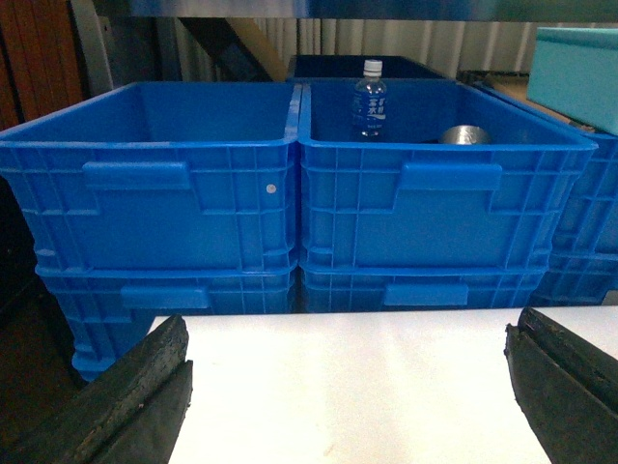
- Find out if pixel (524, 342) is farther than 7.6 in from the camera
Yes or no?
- no
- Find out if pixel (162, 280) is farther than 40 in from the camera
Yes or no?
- no
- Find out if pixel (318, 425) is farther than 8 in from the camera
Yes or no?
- yes
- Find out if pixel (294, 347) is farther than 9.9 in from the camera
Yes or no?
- yes
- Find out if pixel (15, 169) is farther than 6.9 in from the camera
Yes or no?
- yes
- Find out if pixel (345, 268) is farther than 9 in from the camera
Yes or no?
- yes
